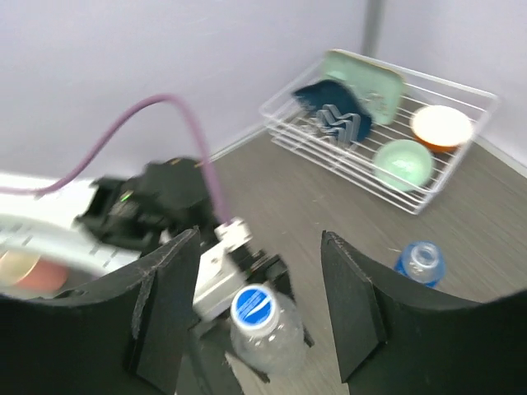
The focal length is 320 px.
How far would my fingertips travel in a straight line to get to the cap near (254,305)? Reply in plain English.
The cap near (254,305) sits 3.2 in from the gripper's fingertips.

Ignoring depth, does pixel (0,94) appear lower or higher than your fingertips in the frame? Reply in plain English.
In the frame, pixel (0,94) appears higher than the fingertips.

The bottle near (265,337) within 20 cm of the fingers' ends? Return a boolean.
True

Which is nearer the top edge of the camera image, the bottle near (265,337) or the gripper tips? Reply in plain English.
The gripper tips are closer to the top edge than the bottle near (265,337).

